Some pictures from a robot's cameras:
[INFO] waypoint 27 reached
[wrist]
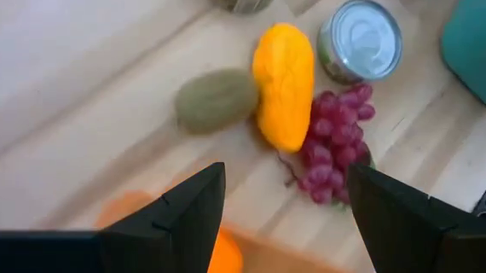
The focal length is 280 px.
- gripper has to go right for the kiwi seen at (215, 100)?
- No
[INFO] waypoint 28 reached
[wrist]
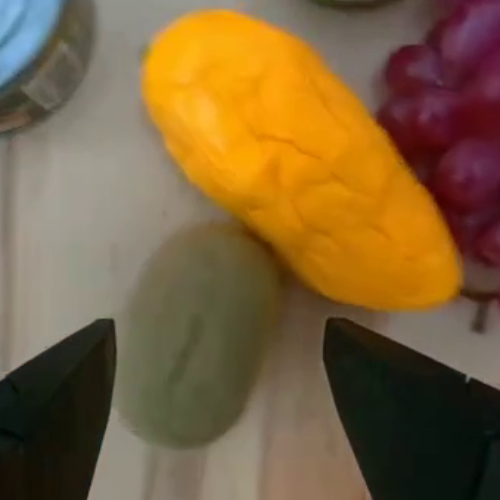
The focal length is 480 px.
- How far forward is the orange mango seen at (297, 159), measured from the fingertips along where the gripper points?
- 2.9 cm
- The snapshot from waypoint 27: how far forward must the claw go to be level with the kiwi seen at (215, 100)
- 11.1 cm
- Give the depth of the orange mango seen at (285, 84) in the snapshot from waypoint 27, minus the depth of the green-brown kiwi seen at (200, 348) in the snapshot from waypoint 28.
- 8.1 cm
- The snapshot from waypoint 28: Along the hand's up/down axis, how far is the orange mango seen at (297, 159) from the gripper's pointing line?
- Up: 3.5 cm
